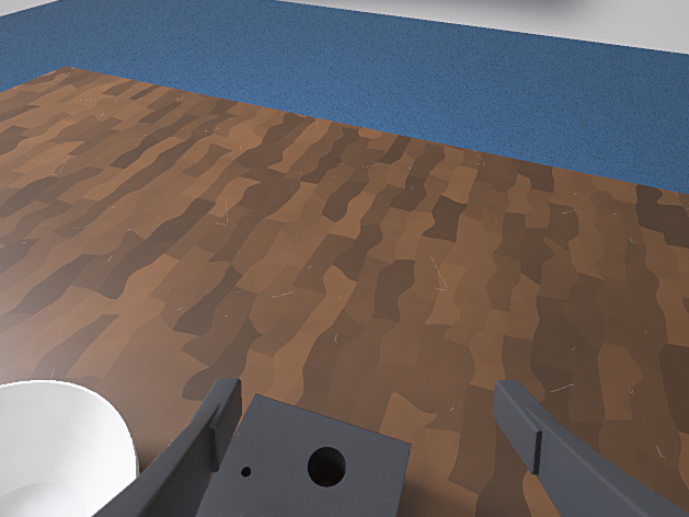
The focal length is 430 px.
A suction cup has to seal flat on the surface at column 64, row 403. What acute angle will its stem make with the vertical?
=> 66°
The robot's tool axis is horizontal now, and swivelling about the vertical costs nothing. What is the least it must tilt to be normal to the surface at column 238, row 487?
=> 90°
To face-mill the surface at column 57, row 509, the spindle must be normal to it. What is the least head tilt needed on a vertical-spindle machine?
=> 0°
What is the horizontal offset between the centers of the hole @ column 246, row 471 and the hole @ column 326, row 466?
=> 34 mm
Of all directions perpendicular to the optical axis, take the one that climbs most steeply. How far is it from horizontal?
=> 46°
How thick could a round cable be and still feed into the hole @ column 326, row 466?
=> 17 mm
